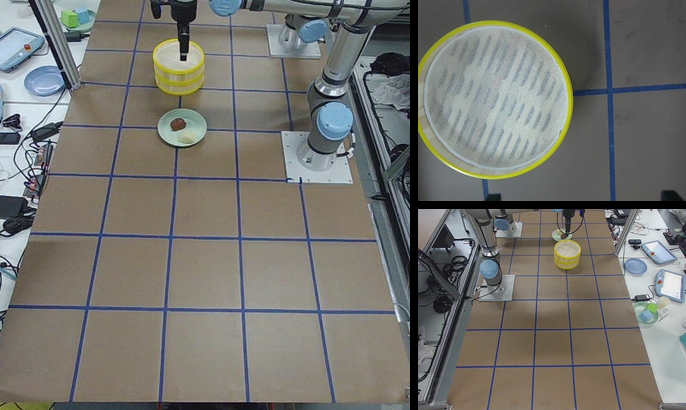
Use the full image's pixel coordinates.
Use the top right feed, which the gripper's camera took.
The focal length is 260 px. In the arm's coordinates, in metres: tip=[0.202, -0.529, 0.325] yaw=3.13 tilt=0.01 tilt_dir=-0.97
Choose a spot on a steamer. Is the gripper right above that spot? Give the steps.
Steamer: at (423, 130)
Where the gripper would land: (569, 129)
Gap right in the image ≈ -0.213 m
Gap up in the image ≈ -0.001 m
Image right, in the arm's axes = (cos(yaw), sin(yaw)) = (cos(3.13), sin(3.13)) = (-1.000, 0.012)
Image up, in the arm's axes = (-sin(yaw), cos(yaw)) = (-0.012, -1.000)
Move = gap right * image right + gap up * image up = -0.213 * (-1.000, 0.012) + (-0.001) * (-0.012, -1.000) = (0.213, -0.002) m
Goal = tip + move = (0.202, -0.529) + (0.213, -0.002) = (0.415, -0.531) m
Distance to move = sqrt(0.213^2 + (-0.002)^2) = 0.213 m
Lined up (within 0.02 m)? 0.213 >= 0.02, so no
